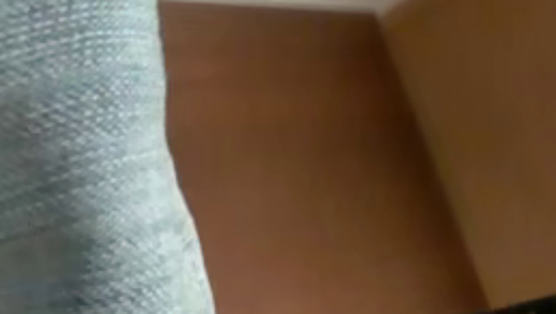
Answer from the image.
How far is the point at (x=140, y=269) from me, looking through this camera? The camera is 7.3 cm from the point at (x=140, y=269).
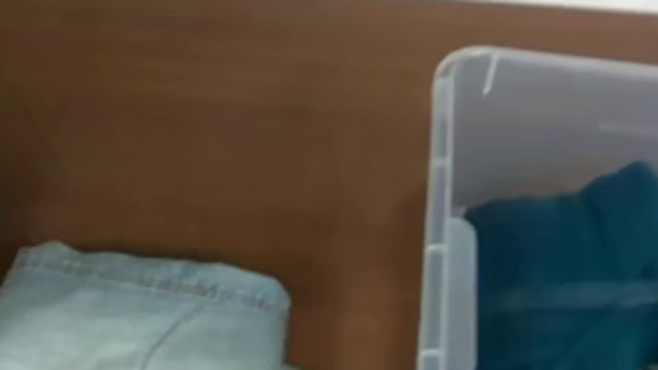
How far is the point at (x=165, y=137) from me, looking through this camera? The camera is 53.8 cm from the point at (x=165, y=137).
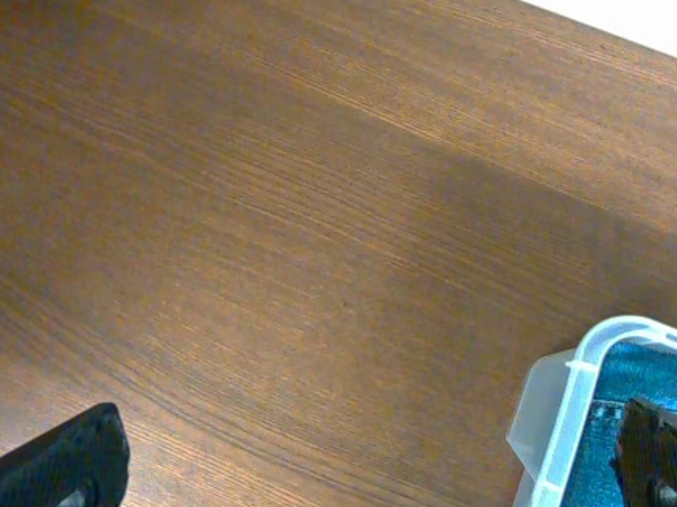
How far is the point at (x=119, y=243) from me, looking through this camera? The camera is 40.1 cm from the point at (x=119, y=243).
